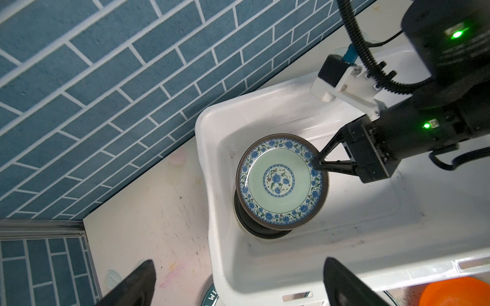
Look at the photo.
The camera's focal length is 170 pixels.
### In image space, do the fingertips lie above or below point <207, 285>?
above

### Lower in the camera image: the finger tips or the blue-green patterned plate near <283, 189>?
the finger tips

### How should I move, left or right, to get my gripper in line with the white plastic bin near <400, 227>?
right

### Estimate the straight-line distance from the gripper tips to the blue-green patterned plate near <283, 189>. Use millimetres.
roughly 233 millimetres

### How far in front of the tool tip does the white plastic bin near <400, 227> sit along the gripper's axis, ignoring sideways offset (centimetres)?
roughly 18.8 centimetres

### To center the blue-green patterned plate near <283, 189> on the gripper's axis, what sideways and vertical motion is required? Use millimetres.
right 85 millimetres, down 86 millimetres

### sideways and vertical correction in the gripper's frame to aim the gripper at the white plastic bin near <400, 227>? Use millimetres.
right 326 millimetres, down 163 millimetres

